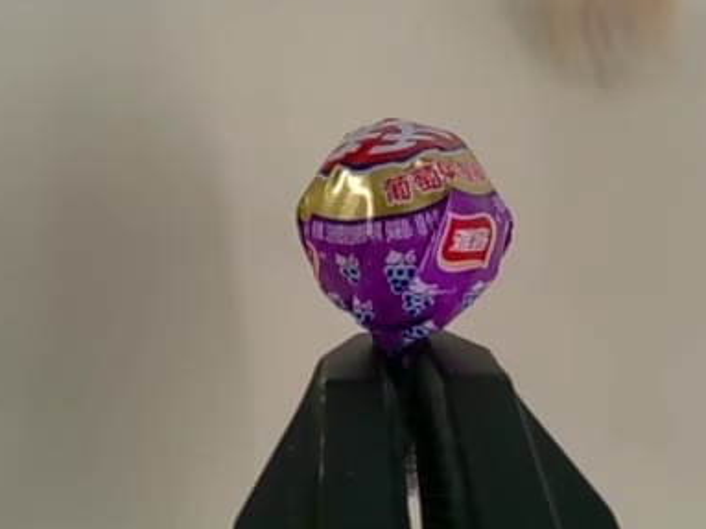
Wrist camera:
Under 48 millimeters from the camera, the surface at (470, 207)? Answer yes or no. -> no
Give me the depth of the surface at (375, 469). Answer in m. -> Close to 0.067 meters.
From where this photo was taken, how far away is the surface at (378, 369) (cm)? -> I'd estimate 8.5 centimeters.
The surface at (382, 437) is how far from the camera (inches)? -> 2.8 inches or so.
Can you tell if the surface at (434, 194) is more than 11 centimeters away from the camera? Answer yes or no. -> no
